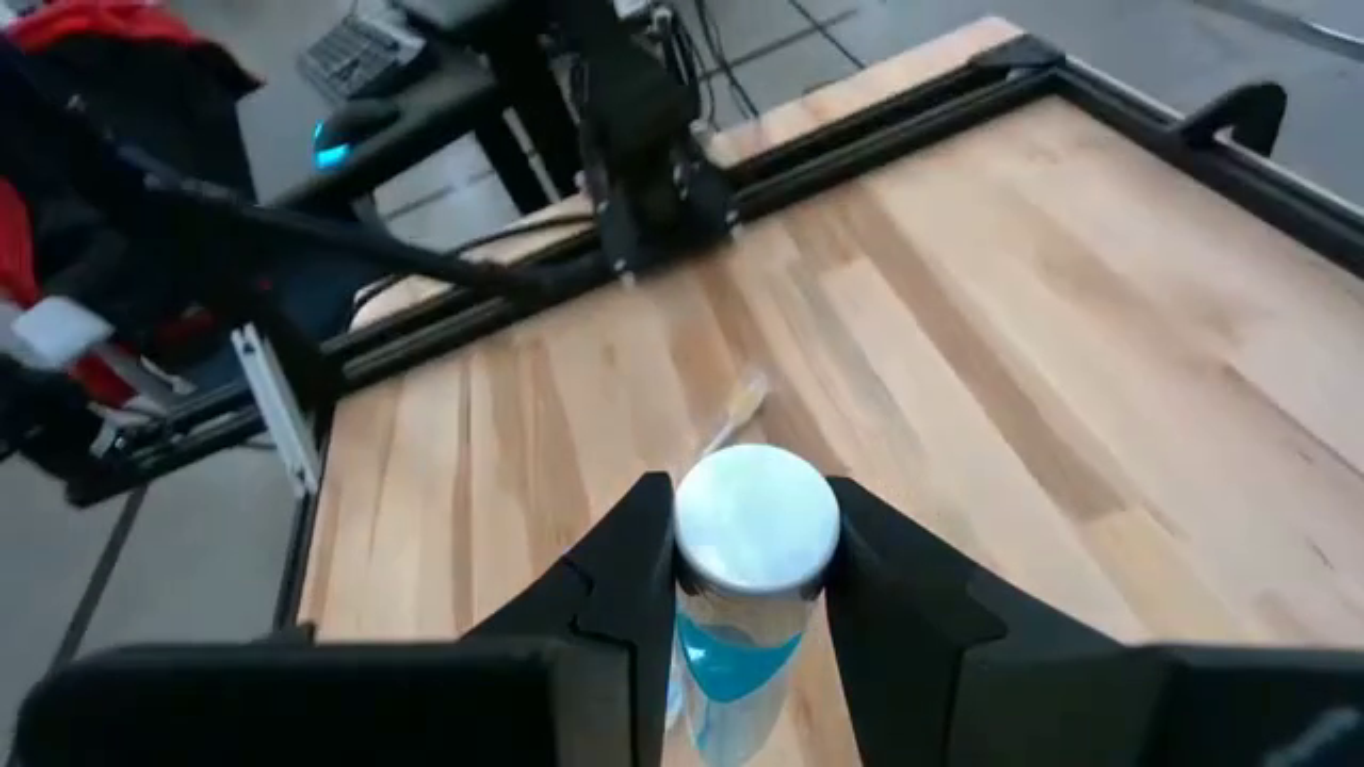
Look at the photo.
The white cap near (755, 503) measures 2 cm across.
From the look of it, the white cap near (755, 503) is 9 cm from the camera.
